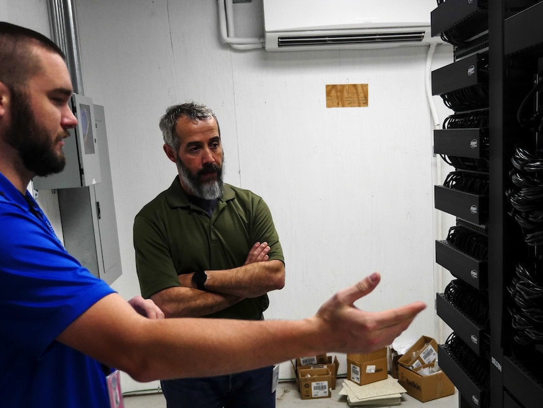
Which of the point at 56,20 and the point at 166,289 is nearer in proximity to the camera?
the point at 166,289

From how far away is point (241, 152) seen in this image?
12.3 feet

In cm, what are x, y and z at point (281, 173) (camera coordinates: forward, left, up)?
(379, -7, 23)

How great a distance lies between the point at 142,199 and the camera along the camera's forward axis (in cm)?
372

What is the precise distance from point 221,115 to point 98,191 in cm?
105

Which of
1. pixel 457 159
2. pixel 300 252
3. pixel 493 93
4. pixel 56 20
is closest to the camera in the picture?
pixel 493 93

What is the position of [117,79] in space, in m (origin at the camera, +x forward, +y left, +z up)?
(3.64, 1.08, 0.88)

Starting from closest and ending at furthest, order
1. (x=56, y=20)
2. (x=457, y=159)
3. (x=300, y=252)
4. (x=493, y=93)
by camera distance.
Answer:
(x=493, y=93) → (x=457, y=159) → (x=56, y=20) → (x=300, y=252)

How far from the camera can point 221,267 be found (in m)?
2.01

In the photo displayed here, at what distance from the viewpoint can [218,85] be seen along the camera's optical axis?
12.1ft

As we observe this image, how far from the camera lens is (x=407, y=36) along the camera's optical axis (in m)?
3.58

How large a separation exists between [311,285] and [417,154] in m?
1.26

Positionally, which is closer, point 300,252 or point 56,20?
point 56,20

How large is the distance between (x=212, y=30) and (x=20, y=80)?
2878 millimetres

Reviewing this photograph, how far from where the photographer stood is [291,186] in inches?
150

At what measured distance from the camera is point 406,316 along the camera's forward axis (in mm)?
844

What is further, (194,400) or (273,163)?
(273,163)

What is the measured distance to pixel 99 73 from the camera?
362cm

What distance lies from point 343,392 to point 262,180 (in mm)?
1600

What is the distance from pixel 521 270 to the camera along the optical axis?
4.50 feet

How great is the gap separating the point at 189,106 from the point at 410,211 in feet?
7.47

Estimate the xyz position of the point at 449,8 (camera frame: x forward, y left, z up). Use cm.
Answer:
(168, -58, 63)

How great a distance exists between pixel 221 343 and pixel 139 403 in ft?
10.3
